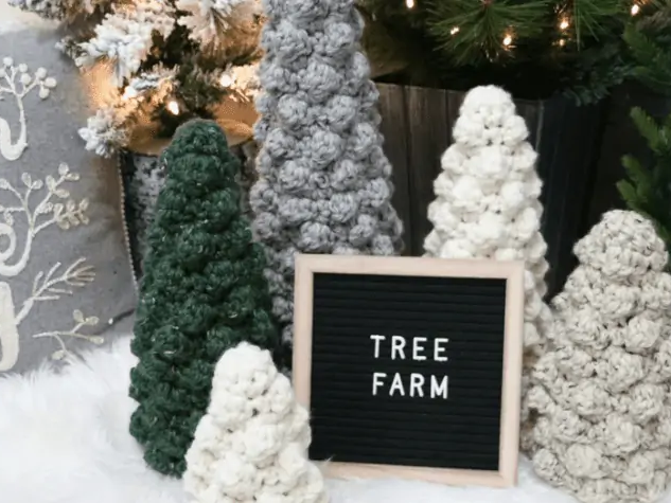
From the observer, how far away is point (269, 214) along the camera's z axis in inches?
36.2

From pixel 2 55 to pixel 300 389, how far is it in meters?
0.55

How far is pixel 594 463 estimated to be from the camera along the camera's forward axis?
31.0 inches

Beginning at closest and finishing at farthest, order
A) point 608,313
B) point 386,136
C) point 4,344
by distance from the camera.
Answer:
point 608,313, point 4,344, point 386,136

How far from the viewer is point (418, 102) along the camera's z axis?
4.03ft

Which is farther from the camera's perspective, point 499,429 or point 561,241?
point 561,241

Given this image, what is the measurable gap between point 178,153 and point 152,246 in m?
0.11

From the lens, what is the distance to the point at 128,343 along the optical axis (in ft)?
3.50

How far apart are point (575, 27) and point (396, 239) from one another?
42cm

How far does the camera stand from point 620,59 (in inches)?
47.4

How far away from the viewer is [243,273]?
82cm

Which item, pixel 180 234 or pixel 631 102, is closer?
pixel 180 234

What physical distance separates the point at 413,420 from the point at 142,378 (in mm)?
275

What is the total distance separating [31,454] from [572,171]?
0.87 meters

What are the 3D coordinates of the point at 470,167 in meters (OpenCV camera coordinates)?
(0.14, -0.09, 0.85)

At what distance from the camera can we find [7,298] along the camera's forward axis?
3.33 feet

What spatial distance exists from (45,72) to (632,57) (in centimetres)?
80

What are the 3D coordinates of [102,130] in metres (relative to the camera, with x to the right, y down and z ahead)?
(-0.28, -0.15, 1.02)

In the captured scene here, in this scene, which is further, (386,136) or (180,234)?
(386,136)

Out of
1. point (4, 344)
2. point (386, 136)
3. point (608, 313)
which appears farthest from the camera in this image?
point (386, 136)

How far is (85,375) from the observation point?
101 centimetres

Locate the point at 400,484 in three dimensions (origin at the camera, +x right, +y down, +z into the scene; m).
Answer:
(0.06, 0.23, 0.82)

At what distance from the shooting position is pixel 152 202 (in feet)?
3.62
